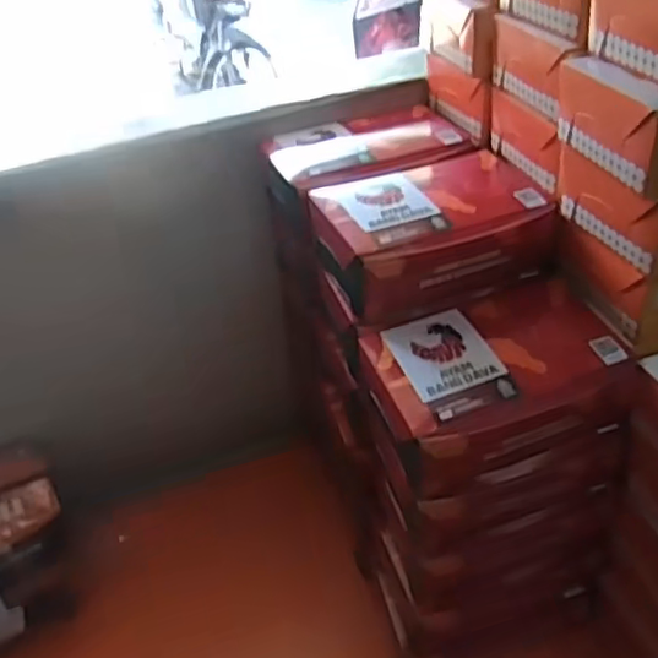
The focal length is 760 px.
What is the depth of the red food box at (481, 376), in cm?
56.2
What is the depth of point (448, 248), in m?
0.599
